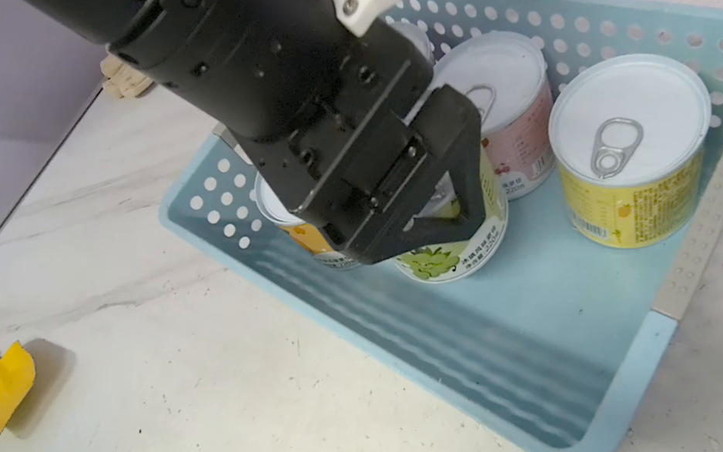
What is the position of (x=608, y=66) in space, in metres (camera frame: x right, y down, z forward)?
(0.132, -0.078, 0.268)

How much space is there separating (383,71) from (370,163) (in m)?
0.028

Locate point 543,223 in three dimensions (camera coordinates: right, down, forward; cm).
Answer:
(11.4, -0.1, 31.2)

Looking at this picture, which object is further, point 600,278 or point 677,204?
point 600,278

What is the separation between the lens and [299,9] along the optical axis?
171 millimetres

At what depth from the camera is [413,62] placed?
0.561 feet

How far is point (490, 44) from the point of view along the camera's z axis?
1.044ft

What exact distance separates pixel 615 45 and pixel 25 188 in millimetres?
701

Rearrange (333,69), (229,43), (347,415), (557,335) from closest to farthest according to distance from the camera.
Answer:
(229,43) < (333,69) < (557,335) < (347,415)

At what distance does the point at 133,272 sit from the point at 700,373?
0.429 m

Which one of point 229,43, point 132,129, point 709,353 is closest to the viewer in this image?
point 229,43

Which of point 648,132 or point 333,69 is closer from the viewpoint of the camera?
point 333,69

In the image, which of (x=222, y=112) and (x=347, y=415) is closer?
(x=222, y=112)

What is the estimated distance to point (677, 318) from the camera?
6.88 inches

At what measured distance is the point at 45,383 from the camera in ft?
1.472

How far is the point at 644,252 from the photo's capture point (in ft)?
0.900

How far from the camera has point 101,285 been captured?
1.575ft

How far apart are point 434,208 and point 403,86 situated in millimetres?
73

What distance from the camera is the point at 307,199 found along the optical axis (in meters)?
0.177

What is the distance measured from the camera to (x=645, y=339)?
0.176 metres

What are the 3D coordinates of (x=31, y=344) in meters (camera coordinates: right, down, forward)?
(-0.283, 0.099, 0.482)

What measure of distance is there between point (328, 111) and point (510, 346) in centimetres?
17.0

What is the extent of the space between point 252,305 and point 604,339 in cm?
24.4
